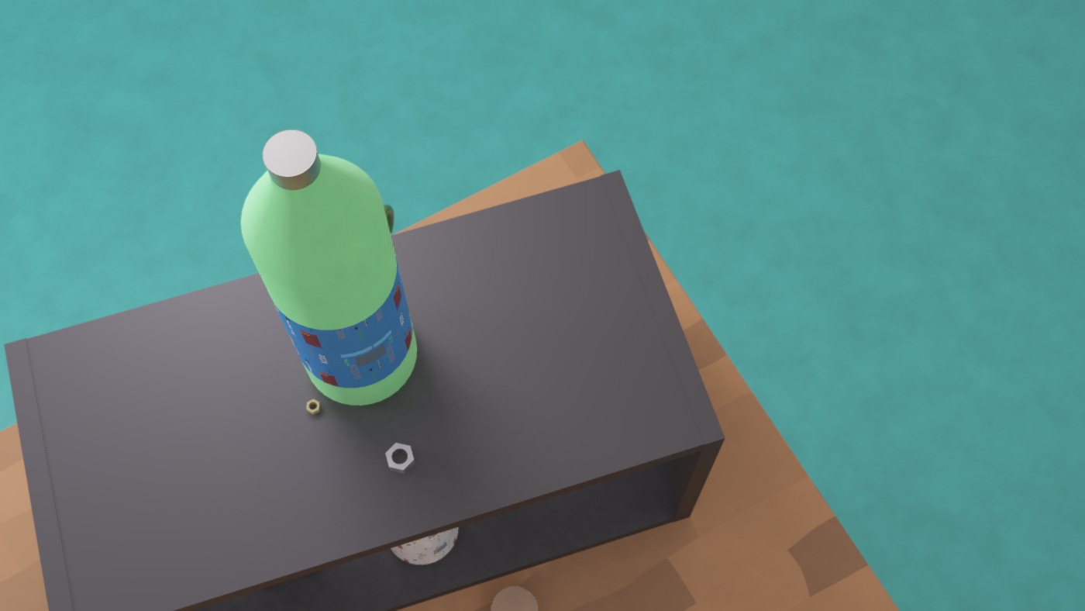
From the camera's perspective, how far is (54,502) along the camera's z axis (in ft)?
3.143

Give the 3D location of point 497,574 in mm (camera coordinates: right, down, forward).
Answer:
(-41, 245, 1171)

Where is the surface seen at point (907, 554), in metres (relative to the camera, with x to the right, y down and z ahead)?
(0.538, 0.367, 1.893)

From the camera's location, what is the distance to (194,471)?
3.176 ft

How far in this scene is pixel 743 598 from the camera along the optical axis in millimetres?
1180

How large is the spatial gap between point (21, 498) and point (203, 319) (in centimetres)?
34.5

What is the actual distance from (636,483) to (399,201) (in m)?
1.030

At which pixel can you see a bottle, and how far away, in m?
[331, 270], 0.773 m

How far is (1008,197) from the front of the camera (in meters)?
2.126

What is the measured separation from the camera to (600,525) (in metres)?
1.189

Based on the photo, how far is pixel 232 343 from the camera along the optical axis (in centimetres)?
100.9

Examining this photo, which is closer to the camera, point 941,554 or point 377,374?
point 377,374

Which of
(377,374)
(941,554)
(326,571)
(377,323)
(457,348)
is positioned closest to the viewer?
(377,323)

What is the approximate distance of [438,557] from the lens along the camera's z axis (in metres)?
1.160

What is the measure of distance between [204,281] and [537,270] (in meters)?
1.163

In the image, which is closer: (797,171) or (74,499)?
(74,499)

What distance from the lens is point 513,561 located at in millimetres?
1175

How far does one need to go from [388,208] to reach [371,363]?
37.3cm
